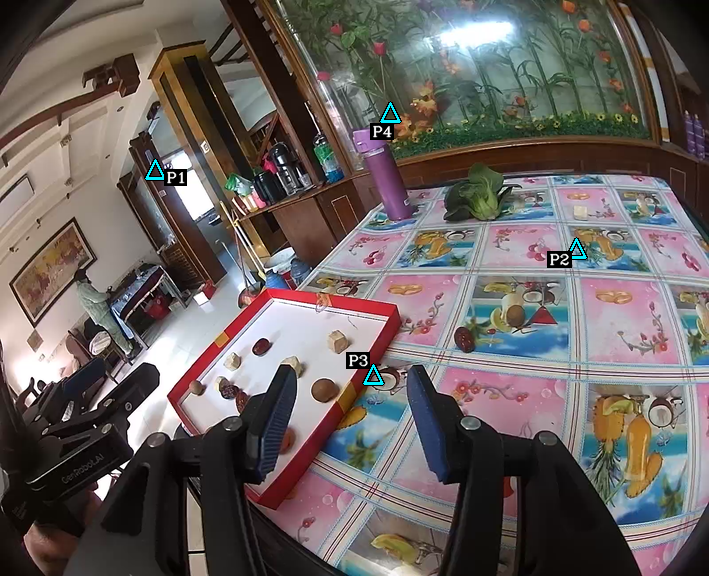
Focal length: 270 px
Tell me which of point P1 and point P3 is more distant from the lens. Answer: point P1
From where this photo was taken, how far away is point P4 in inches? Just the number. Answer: 46.6
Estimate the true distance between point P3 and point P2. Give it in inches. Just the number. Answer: 13.2
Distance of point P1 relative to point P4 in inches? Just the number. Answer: 129.1
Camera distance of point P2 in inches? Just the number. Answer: 11.3
